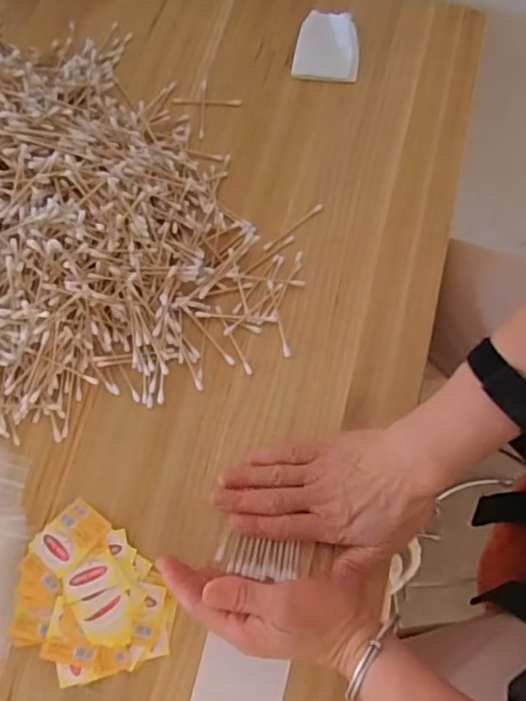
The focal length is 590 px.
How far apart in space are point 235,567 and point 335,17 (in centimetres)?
49.7

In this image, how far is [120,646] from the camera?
41.6 cm

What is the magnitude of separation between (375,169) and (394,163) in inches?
0.67

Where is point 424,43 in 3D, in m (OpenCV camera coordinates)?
(0.147, -0.280, 0.548)

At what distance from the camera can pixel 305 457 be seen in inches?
17.62

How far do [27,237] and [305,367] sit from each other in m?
0.25

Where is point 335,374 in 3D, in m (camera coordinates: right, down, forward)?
(0.060, 0.020, 0.492)

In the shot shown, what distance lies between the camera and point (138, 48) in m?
0.59

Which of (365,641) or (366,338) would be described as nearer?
(365,641)

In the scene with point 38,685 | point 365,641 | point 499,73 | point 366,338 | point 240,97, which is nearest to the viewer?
point 365,641

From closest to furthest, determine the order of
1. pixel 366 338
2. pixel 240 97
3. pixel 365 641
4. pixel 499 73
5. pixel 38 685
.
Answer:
pixel 365 641, pixel 38 685, pixel 366 338, pixel 240 97, pixel 499 73

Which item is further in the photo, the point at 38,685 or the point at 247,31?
the point at 247,31

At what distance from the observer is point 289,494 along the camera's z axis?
1.450 ft

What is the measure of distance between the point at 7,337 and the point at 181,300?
0.481 ft

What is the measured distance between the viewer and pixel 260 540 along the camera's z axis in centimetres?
44.4

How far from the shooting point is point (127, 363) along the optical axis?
19.38 inches

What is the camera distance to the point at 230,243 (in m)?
0.53

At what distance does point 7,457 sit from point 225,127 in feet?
1.16

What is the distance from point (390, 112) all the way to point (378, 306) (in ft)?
0.62

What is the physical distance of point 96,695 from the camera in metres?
0.41

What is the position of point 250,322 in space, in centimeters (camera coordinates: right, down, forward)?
(-1.1, -2.4, 50.1)

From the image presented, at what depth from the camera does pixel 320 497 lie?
437 mm

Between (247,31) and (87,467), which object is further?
(247,31)
